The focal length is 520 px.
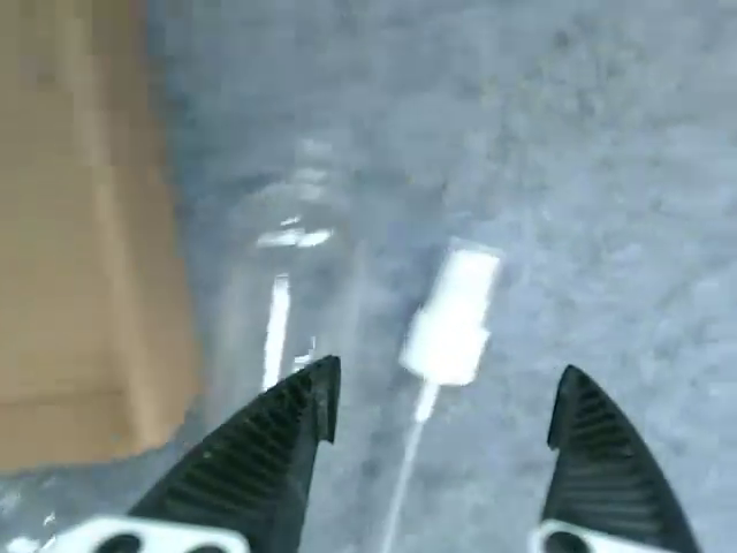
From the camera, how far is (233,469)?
0.294 ft

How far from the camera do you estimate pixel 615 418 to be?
0.330 feet

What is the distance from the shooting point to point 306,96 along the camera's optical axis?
159 millimetres

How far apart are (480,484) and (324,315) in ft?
0.270

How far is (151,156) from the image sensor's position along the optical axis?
0.150m

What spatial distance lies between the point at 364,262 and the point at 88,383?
10.3 centimetres

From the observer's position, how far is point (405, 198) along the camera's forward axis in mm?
165

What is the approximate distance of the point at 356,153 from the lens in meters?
0.163

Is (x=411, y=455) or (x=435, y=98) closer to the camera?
(x=435, y=98)

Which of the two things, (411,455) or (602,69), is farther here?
(411,455)

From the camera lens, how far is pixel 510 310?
0.172m

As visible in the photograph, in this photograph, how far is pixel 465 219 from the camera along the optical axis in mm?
166

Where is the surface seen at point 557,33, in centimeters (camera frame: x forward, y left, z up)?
(15.5, -5.2, 7.2)

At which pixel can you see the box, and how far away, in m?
[80, 230], 0.166 m

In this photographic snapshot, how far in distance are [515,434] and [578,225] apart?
74mm

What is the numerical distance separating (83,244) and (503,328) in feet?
0.455

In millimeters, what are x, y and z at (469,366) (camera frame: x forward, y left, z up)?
(158, -27, -27)
